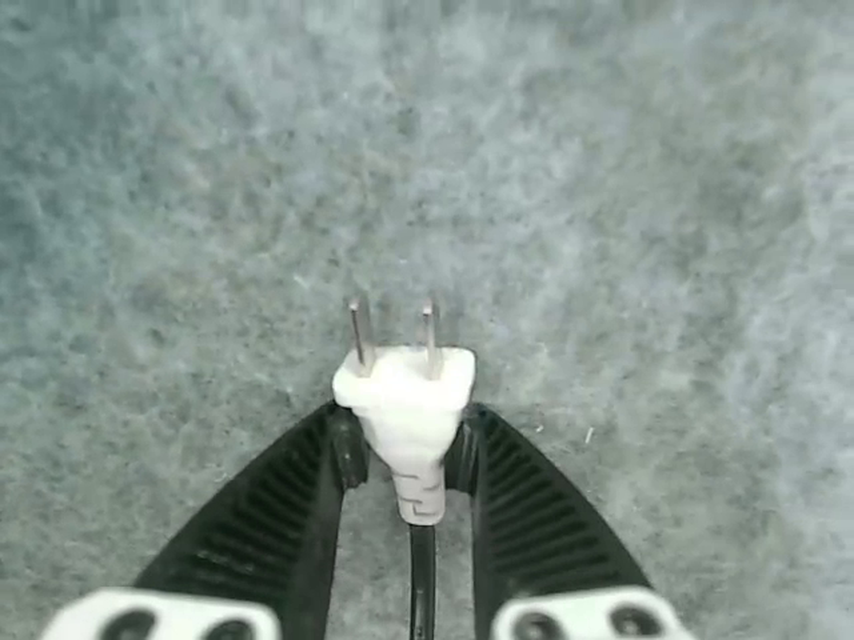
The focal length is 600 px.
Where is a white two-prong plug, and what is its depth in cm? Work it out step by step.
Location: (407, 394)
Edges: (334, 393), (459, 421)
Size in the image = sqrt((459 - 334)**2 + (421 - 393)**2) = 128 px
Real size ~ 2.3 cm
Depth = focal length * real size / size in the image = 600 * 2.3 / 128 = 10.8 cm
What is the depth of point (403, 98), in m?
0.092
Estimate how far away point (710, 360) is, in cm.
11.3
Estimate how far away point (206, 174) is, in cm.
9.7
